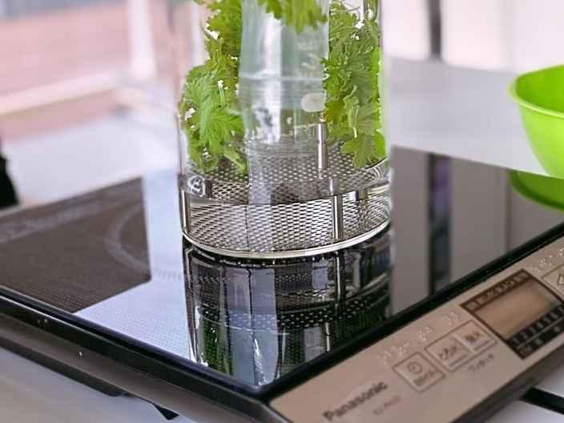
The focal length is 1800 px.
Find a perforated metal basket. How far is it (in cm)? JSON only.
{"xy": [289, 206], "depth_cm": 108.8}
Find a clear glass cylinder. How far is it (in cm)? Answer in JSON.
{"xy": [281, 68], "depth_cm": 107.4}
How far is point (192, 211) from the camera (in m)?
1.111
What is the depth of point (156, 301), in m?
1.045
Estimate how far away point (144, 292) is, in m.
1.058
